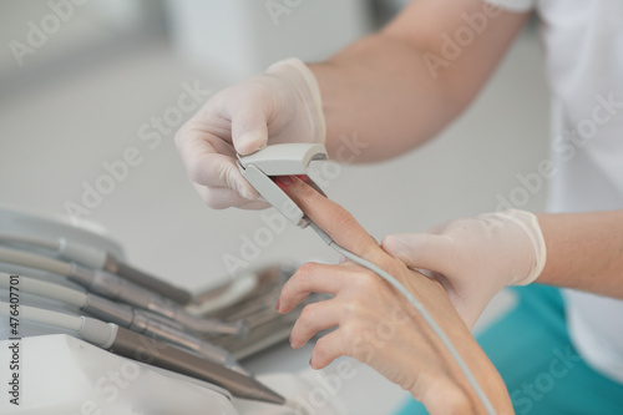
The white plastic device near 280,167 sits 0.700 m from the camera.
